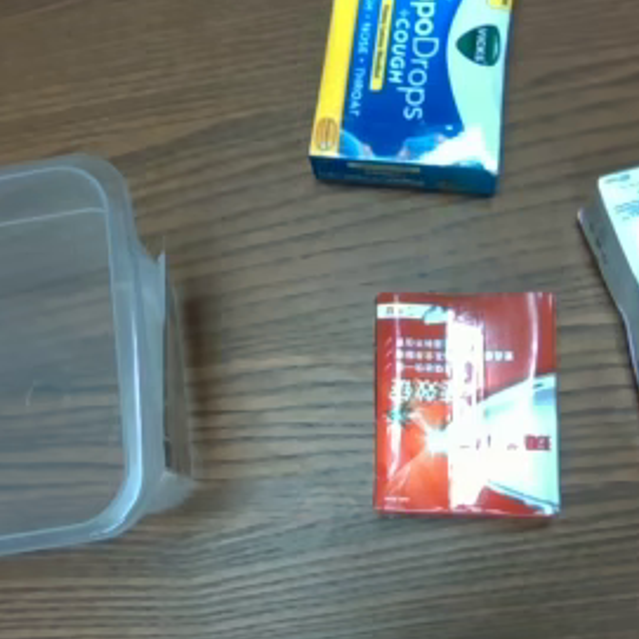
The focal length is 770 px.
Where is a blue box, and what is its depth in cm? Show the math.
Pixel: (416, 62)
Endpoints: (325, 52), (506, 68)
Size in the image = sqrt((506 - 325)^2 + (68 - 52)^2) = 182 px
True size: about 7.9 cm
Distance = focal length * true size / size in the image = 770 * 7.9 / 182 = 33.4 cm
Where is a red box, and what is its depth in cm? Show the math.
Pixel: (463, 402)
Endpoints: (465, 295), (465, 515)
Size in the image = 515 - 295 = 220 px
True size: about 8.6 cm
Distance = focal length * true size / size in the image = 770 * 8.6 / 220 = 30.1 cm
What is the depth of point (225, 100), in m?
0.38
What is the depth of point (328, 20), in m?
0.38
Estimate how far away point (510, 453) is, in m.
0.29
